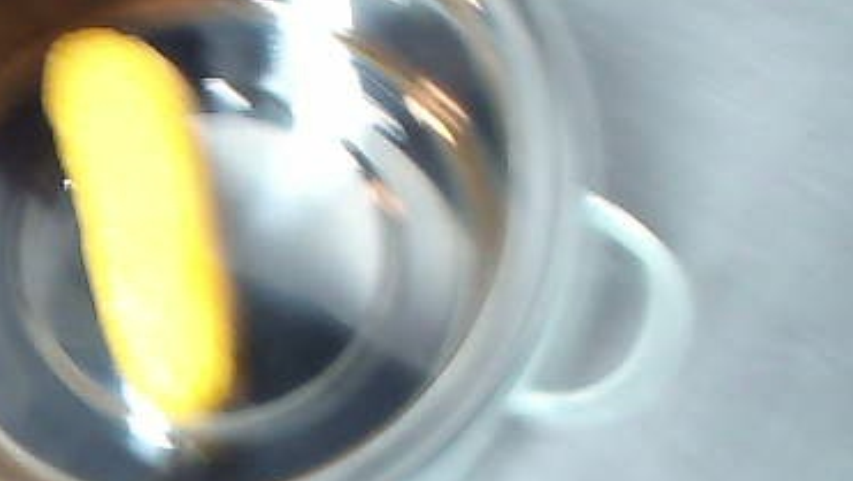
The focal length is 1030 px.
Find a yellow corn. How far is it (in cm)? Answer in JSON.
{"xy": [120, 104], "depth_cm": 31.8}
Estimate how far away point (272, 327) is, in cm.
38.0
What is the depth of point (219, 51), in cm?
37.1
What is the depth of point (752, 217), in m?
0.463
